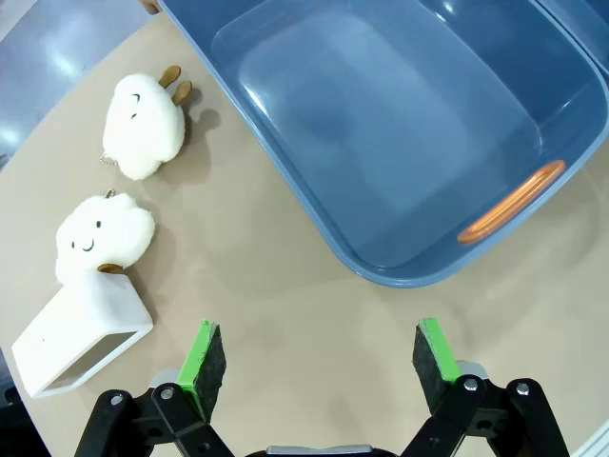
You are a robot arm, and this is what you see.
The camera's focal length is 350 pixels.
Tell which is farther away: the point at (98, 366) or the point at (552, 357).
Options: the point at (552, 357) | the point at (98, 366)
the point at (98, 366)
For the point at (264, 63) and the cloud toy seen at (103, 237), whose distance to the camera is larger?
Options: the point at (264, 63) | the cloud toy seen at (103, 237)
the point at (264, 63)
Is the camera more than 12 centimetres away from the point at (302, 226)?
Options: No | Yes
Yes
Please compute the straight-line distance between the cloud toy seen at (103, 237) and the point at (302, 226).
Options: 32 centimetres | 15 centimetres
15 centimetres
Of the point at (307, 152) and the point at (438, 244), which is a longer way from the camera?
Options: the point at (438, 244) | the point at (307, 152)
the point at (307, 152)
Need depth of the point at (498, 180) from the camera.
Options: 16 centimetres | 33 centimetres | 23 centimetres
23 centimetres
